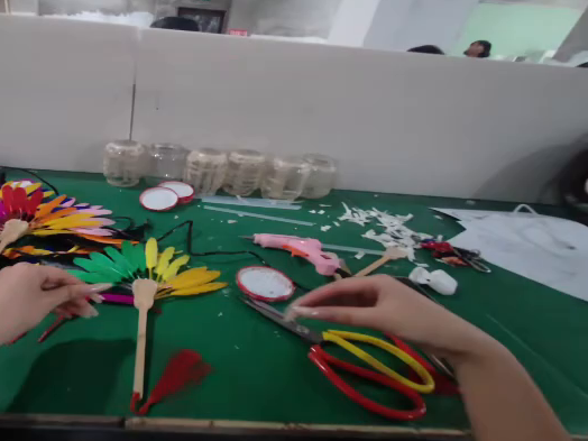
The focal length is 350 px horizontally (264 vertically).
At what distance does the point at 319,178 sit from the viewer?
2.627 ft

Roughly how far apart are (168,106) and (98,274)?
457 mm

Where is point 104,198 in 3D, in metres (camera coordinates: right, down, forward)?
(-0.353, -0.048, 0.607)

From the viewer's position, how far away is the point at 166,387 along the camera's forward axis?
0.324 meters

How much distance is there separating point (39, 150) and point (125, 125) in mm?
210

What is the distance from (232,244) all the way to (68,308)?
29.8cm

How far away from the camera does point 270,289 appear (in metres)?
0.491

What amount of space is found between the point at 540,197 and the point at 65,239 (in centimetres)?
116.2

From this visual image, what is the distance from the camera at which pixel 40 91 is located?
531 millimetres

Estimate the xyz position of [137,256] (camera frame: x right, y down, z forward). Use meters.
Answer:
(-0.209, 0.071, 0.461)

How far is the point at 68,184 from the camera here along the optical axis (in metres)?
0.630

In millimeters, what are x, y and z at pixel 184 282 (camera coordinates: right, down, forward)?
(-137, 106, 449)

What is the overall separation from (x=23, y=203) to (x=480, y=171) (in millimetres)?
1014

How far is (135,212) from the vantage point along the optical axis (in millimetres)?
576

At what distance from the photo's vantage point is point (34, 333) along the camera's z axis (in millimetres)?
320

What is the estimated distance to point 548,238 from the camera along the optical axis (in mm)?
905

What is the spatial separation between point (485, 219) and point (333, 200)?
0.293 metres

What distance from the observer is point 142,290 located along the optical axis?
404 mm
